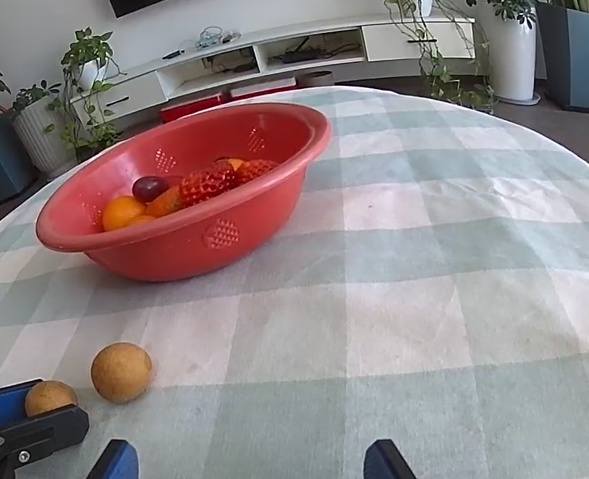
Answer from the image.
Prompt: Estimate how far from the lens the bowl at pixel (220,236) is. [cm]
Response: 20.8

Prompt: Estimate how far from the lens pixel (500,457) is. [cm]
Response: 11.8

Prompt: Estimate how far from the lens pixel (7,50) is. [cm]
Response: 191.5

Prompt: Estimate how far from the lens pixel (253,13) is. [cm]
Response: 198.3

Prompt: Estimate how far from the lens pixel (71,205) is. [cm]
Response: 26.1

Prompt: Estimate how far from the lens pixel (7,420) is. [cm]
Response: 14.7

